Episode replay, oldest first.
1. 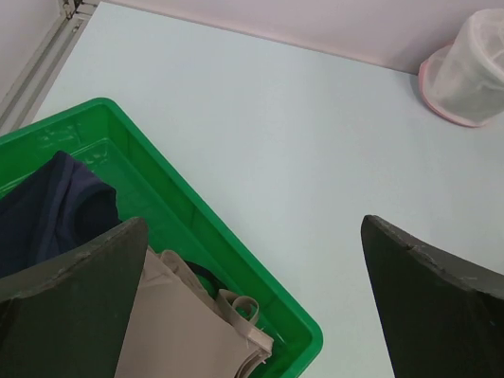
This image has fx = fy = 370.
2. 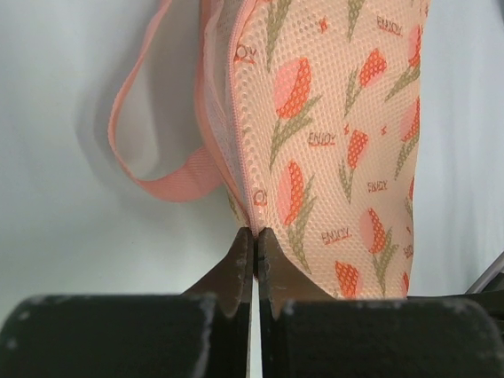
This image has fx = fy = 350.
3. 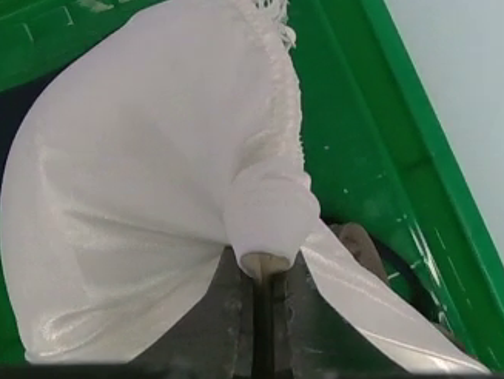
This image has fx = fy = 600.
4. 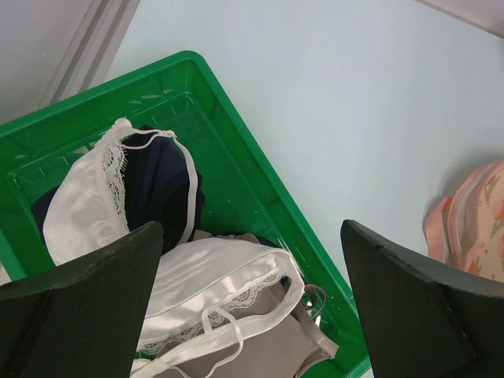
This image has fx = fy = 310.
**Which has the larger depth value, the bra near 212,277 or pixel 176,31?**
Pixel 176,31.

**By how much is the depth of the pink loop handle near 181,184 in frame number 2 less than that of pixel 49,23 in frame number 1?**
16.1 inches.

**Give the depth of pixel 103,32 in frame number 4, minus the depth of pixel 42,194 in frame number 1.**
2.6 inches.

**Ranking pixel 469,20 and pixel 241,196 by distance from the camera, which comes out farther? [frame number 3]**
Pixel 469,20.

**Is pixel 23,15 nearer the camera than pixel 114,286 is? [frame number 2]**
Yes.

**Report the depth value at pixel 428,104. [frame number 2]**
Roughly 13.1 inches.

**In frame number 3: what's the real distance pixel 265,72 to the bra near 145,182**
Roughly 1.6 inches.

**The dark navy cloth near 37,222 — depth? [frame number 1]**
Roughly 12.6 inches.

